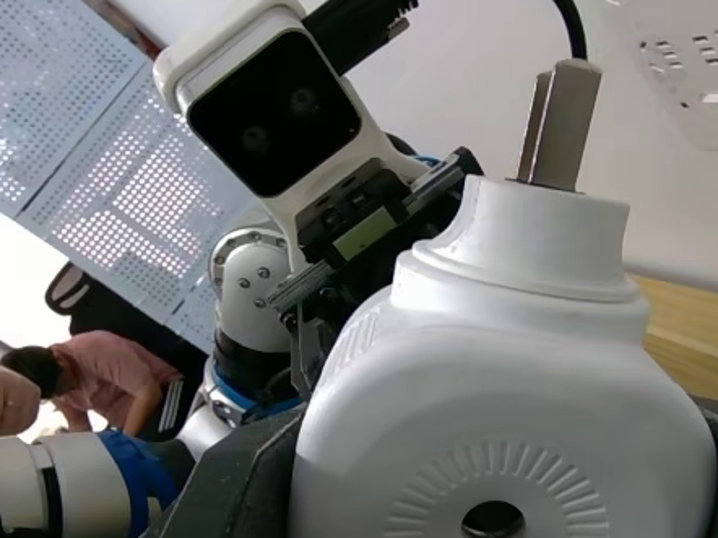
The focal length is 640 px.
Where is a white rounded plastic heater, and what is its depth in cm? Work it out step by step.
Position in the image: (502, 493)
Edges: (308, 413), (713, 480)
Size in the image = √((713 − 308)² + (480 − 413)²) = 411 px
True size ≈ 5.4 cm
Depth = focal length × true size ÷ size in the image = 640 × 5.4 ÷ 411 = 8.4 cm
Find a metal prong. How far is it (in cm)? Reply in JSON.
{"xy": [567, 90], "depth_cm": 8.7}
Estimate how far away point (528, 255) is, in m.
0.082
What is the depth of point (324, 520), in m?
0.082
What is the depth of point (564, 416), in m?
0.078
